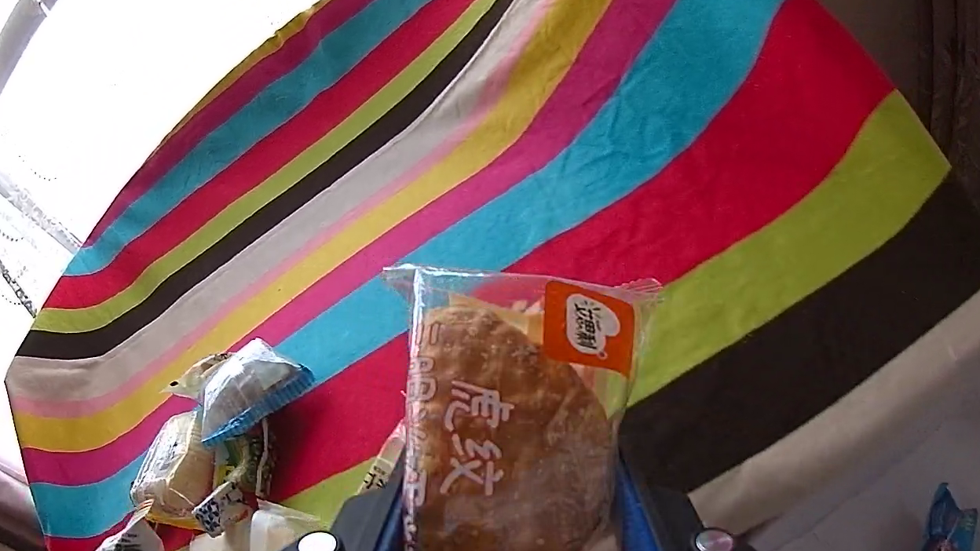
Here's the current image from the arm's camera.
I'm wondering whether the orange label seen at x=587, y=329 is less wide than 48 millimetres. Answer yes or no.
yes
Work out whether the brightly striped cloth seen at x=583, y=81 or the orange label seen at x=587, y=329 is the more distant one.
The brightly striped cloth is further away.
